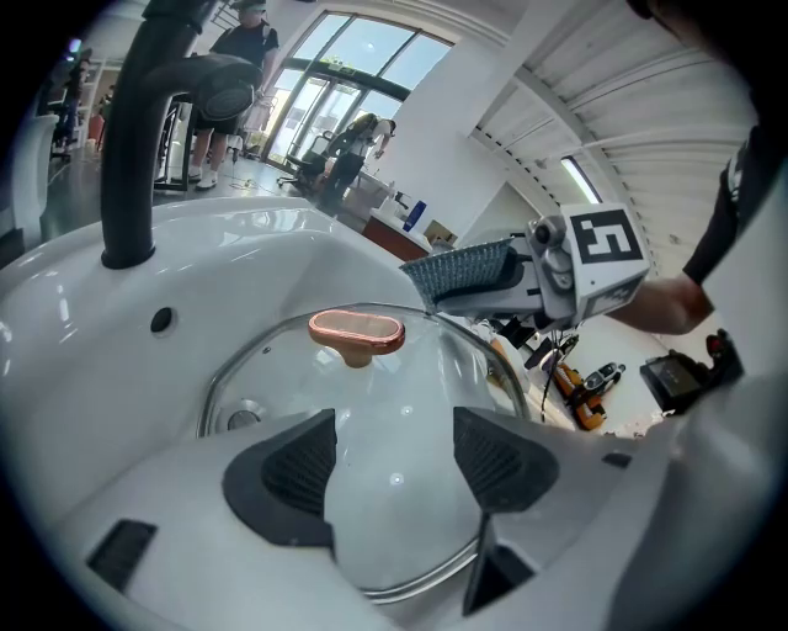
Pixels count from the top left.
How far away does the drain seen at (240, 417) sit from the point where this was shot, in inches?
6 in
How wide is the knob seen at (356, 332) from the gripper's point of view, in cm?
4 cm
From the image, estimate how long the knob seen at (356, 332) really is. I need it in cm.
7 cm
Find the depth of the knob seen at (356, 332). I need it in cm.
12 cm
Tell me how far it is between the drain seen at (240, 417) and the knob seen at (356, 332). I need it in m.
0.16 m
